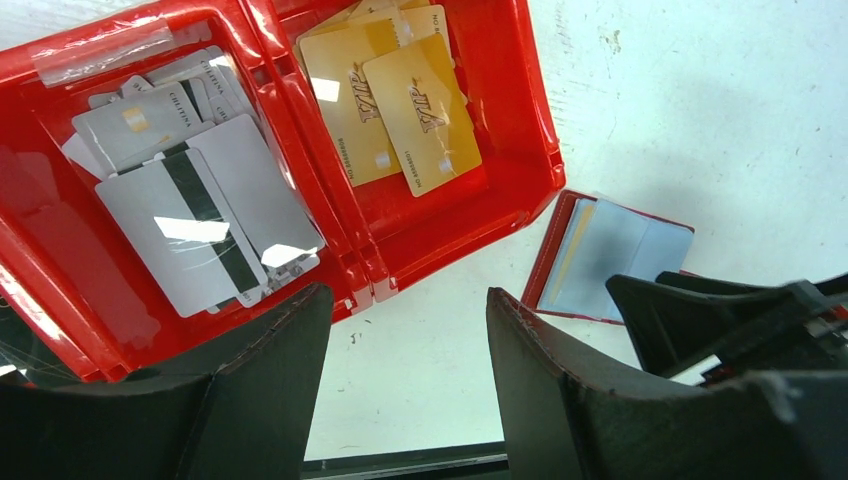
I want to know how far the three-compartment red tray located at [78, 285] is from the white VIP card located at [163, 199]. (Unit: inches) A string stretched from the three-compartment red tray located at [78, 285] to the white VIP card located at [163, 199] would measure 2.5 inches.
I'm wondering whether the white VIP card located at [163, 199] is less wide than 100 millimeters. yes
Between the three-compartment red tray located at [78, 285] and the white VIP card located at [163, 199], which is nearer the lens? Looking at the white VIP card located at [163, 199] and the three-compartment red tray located at [78, 285], the camera sits closer to the three-compartment red tray.
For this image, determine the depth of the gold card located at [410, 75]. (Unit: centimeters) Relative to the camera, the gold card located at [410, 75] sits at a depth of 25.6 centimeters.
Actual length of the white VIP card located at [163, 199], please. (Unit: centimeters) Taking its longest dimension, the white VIP card located at [163, 199] measures about 8.6 centimeters.
